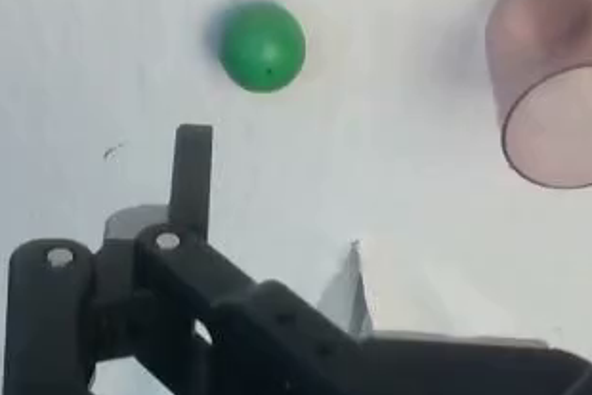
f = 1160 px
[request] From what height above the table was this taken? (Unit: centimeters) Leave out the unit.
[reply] 52.7
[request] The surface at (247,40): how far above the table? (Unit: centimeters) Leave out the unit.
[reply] 3.1
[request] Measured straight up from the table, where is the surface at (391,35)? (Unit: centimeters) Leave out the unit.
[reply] 0.0
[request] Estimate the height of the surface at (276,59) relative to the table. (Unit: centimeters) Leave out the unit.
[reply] 3.5
